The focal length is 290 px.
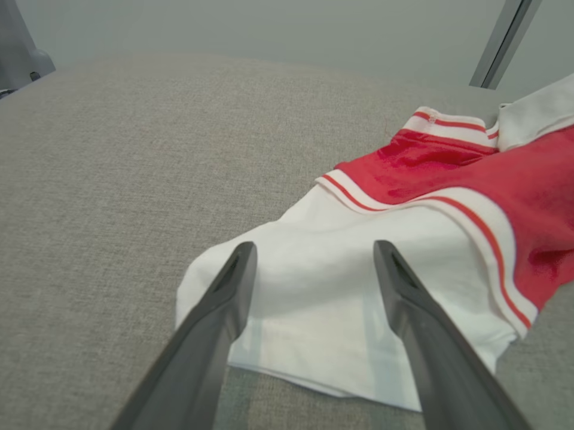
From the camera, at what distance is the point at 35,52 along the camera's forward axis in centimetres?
69.9

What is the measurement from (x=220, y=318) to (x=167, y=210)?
108 mm

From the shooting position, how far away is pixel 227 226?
6.25 inches

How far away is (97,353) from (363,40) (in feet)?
2.129

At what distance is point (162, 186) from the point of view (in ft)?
0.595

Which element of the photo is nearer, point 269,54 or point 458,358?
point 458,358

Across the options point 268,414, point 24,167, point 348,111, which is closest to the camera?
point 268,414

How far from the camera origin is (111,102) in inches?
10.26

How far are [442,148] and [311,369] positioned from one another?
16.1 centimetres

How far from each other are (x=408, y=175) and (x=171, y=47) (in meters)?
0.646

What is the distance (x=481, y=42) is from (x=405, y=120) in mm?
491

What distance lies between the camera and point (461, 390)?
52 mm

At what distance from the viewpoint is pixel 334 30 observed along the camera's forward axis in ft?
1.874

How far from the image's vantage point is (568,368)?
10.6cm

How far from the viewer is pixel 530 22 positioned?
1.655 ft

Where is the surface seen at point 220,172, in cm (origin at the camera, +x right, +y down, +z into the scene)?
(-4.1, -2.6, 18.9)

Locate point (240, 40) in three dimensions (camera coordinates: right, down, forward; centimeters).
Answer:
(-9.2, -35.3, 61.3)

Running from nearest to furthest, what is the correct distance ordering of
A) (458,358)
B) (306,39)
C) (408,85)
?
1. (458,358)
2. (408,85)
3. (306,39)

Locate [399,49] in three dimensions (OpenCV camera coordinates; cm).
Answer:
(22.7, -33.6, 57.4)

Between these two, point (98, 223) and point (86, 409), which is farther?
point (98, 223)

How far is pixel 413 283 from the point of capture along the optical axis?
0.262ft

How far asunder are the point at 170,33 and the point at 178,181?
1.931 feet
